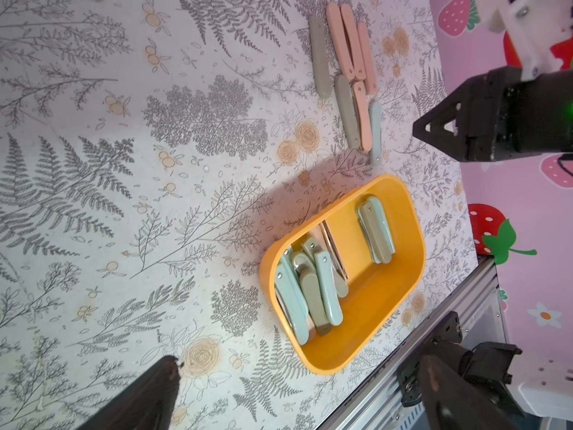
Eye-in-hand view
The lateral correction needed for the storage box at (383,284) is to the right.
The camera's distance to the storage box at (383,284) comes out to 38 centimeters.
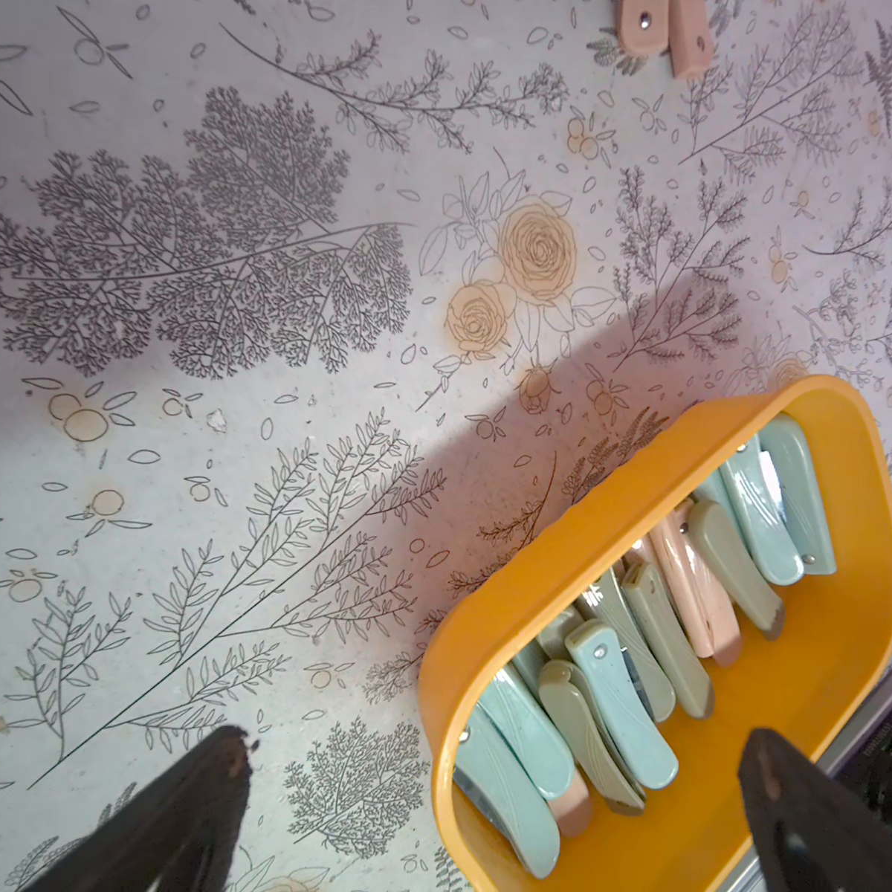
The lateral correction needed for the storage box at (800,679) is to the right.
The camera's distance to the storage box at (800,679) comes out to 27 centimeters.
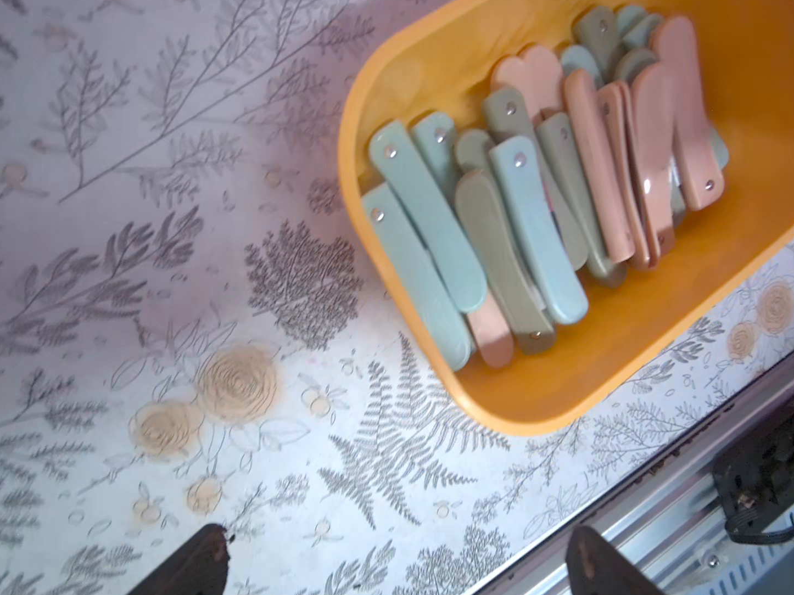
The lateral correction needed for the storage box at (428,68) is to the right.
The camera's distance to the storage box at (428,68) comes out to 16 centimeters.
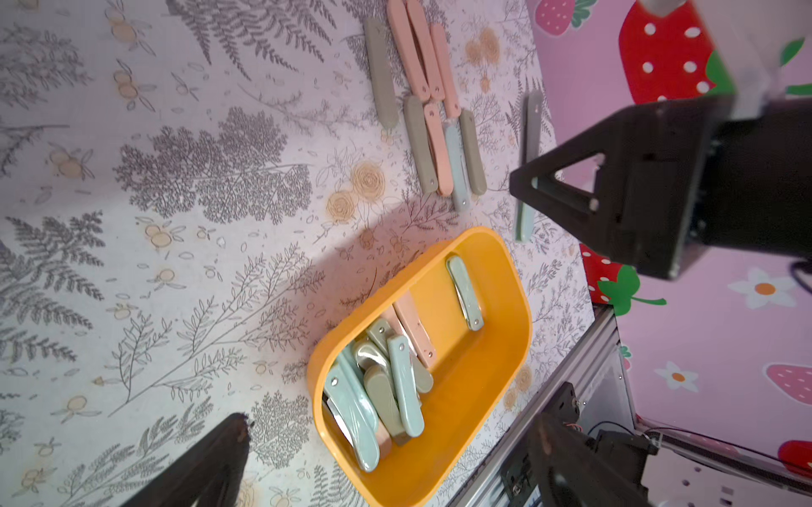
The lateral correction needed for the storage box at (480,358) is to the right.
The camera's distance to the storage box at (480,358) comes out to 34 centimeters.
